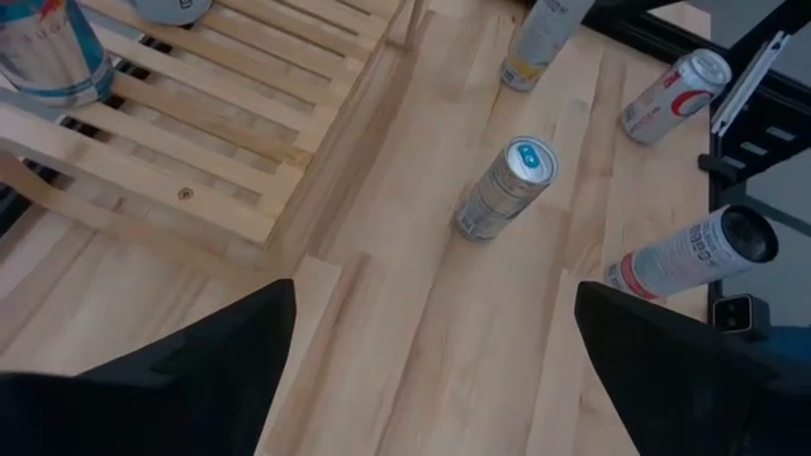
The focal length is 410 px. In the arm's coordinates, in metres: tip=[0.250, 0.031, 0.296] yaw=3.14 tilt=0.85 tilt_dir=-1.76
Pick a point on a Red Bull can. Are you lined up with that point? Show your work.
Red Bull can: pixel (55, 62)
Going straight down, the gripper lands at: (350, 403)
Offset right in the picture ~ -0.189 m
Offset up in the picture ~ 0.152 m
Picture right, in the arm's axes = (cos(yaw), sin(yaw)) = (cos(3.14), sin(3.14)) = (-1.000, 0.002)
Picture up, in the arm's axes = (-sin(yaw), cos(yaw)) = (-0.002, -1.000)
Move = offset right * picture right + offset up * picture up = -0.189 * (-1.000, 0.002) + 0.152 * (-0.002, -1.000) = (0.189, -0.152) m
Goal = tip + move = (0.250, 0.031) + (0.189, -0.152) = (0.439, -0.121) m
Distance to move = sqrt(0.189**2 + (-0.152)**2) = 0.243 m
Lined up (within 0.02 m)? 0.243 >= 0.02, so no
